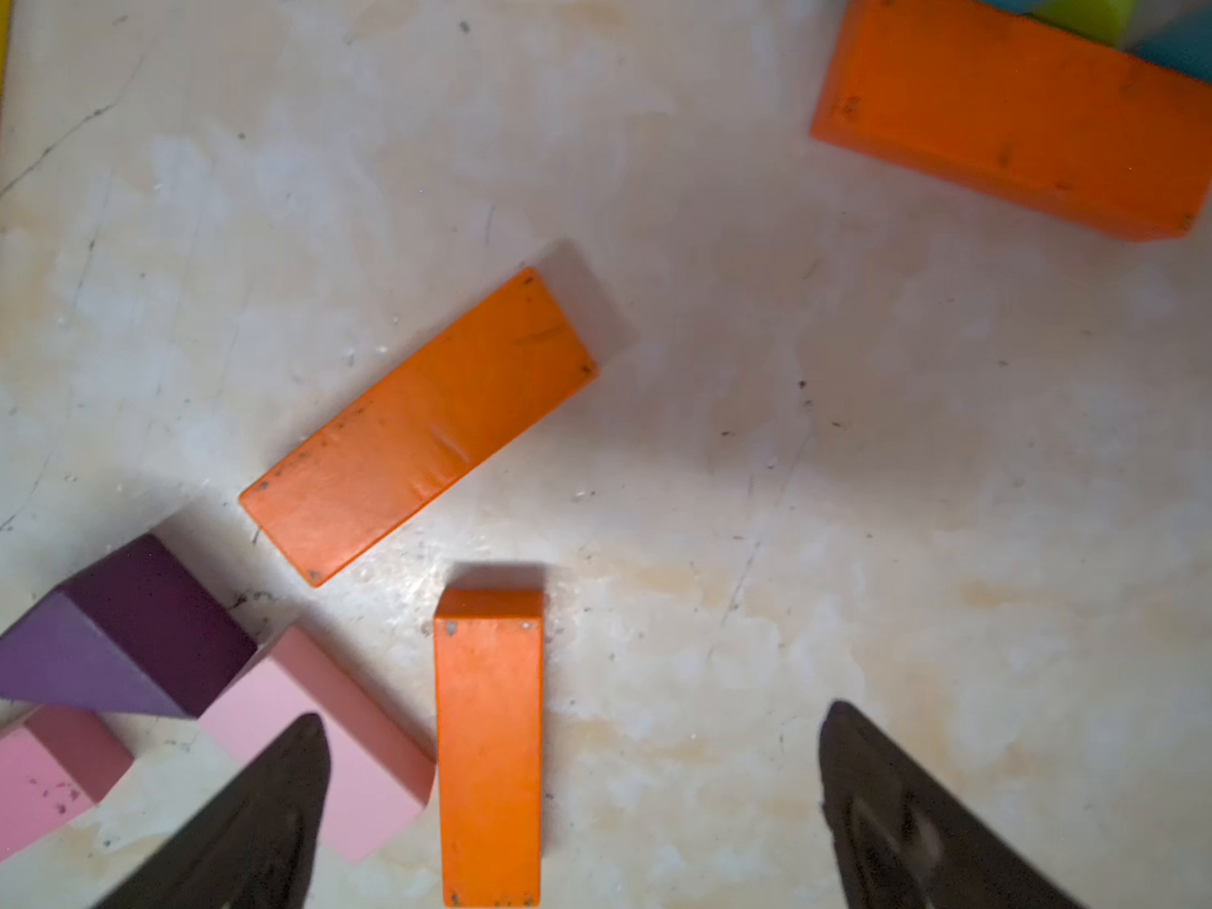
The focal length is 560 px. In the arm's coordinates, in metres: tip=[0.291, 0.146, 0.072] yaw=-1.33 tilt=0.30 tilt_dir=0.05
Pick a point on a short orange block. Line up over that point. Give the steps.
Short orange block: at (487, 624)
Spot straight below the gripper: (551, 592)
Gap right in the picture ~ -0.016 m
Gap up in the picture ~ -0.003 m
Picture right, in the arm's axes = (cos(yaw), sin(yaw)) = (cos(-1.33), sin(-1.33)) = (0.238, -0.971)
Picture up, in the arm's axes = (-sin(yaw), cos(yaw)) = (0.971, 0.238)
Move = gap right * picture right + gap up * picture up = -0.016 * (0.238, -0.971) + (-0.003) * (0.971, 0.238) = (-0.007, 0.015) m
Goal = tip + move = (0.291, 0.146) + (-0.007, 0.015) = (0.284, 0.161) m
Distance to move = sqrt((-0.007)**2 + 0.015**2) = 0.017 m
Lined up to begin with (within 0.02 m)? 0.017 < 0.02, so yes
